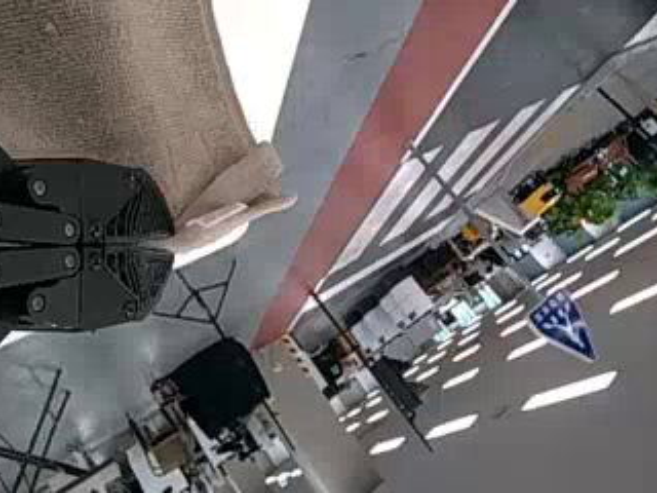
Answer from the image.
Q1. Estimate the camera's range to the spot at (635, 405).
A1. 364.5 centimeters

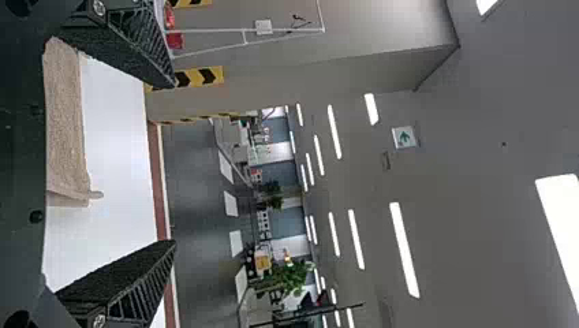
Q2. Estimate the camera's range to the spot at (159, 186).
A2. 283.0 centimeters

